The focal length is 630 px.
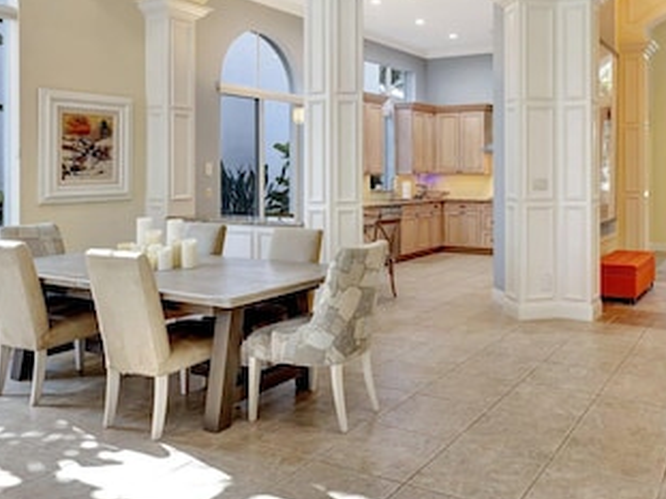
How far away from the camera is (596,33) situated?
16.7ft

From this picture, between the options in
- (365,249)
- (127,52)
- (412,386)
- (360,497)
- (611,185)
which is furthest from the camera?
(611,185)

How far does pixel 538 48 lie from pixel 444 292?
2889 millimetres

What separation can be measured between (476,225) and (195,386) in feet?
22.3

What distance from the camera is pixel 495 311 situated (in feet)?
19.2

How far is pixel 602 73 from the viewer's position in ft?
21.7

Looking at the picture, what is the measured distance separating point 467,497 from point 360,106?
131 inches

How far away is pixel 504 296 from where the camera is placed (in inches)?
228

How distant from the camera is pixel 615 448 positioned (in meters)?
3.01

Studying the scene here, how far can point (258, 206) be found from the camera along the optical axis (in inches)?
330

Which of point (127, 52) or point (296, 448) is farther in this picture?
point (127, 52)

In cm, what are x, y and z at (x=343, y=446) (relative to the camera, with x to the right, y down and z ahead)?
(8, 94, 324)

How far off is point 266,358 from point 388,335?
6.38 feet

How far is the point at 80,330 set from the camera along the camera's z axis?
13.4 ft

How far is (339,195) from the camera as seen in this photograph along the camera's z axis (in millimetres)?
5177

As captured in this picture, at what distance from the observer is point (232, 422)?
361cm

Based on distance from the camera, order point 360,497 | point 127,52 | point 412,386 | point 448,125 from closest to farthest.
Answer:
1. point 360,497
2. point 412,386
3. point 127,52
4. point 448,125

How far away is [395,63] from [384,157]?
5.32ft

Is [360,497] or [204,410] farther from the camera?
[204,410]

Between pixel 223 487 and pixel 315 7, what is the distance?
3668 millimetres

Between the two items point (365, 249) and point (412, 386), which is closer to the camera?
point (365, 249)

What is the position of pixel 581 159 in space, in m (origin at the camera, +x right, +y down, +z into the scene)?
(2.15, -0.77, 5.17)

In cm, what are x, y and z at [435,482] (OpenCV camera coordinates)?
(46, 98, 282)
